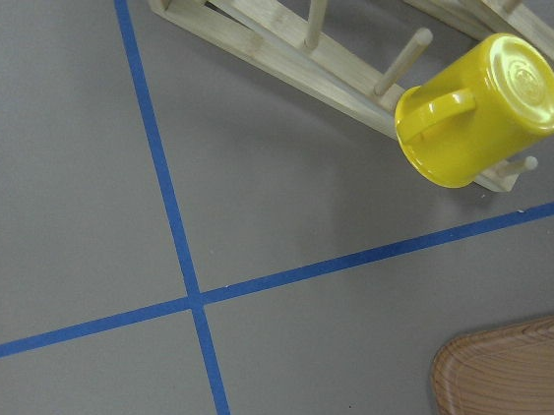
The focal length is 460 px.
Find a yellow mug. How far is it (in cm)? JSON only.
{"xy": [494, 103], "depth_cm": 24.5}
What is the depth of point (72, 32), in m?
0.37
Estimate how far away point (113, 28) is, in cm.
36.6
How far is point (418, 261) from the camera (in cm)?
36.0
